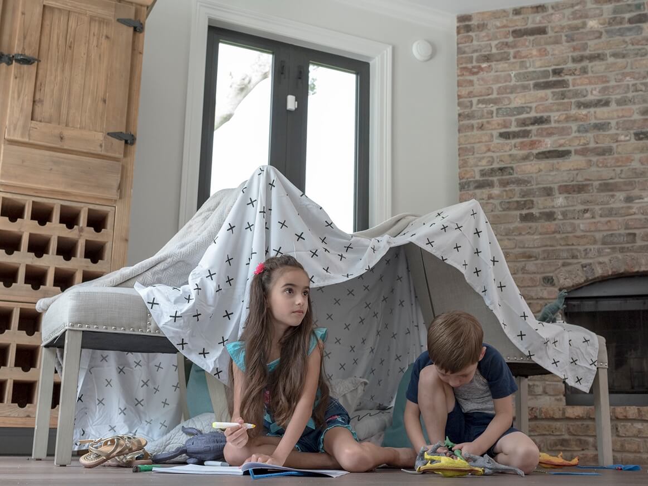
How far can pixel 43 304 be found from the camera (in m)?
2.57

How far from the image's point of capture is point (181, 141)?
390 cm

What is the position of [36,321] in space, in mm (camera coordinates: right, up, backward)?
(-1247, -340, -3076)

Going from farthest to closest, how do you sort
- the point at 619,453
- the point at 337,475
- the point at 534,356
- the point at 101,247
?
the point at 619,453
the point at 101,247
the point at 534,356
the point at 337,475

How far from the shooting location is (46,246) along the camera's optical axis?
312 cm

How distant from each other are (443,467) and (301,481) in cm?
53

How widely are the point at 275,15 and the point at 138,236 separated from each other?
5.26 ft

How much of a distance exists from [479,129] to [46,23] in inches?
101

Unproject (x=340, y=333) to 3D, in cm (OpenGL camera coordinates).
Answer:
(7, -37, -290)

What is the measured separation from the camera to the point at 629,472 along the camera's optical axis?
2.41 m

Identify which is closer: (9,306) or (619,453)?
(9,306)

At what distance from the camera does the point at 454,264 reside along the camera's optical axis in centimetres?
256

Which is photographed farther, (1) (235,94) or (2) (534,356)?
(1) (235,94)

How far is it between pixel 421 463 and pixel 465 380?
0.29 m

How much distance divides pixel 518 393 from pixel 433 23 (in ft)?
8.62

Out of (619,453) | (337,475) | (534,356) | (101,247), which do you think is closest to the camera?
(337,475)

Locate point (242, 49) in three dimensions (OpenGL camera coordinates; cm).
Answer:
(-50, 117, -430)

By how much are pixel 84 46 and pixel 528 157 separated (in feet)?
8.52

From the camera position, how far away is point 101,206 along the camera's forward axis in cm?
303

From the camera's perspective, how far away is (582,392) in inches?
158

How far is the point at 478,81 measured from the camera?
4.47 m

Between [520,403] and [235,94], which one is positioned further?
[235,94]

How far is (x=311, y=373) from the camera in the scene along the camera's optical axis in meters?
2.05
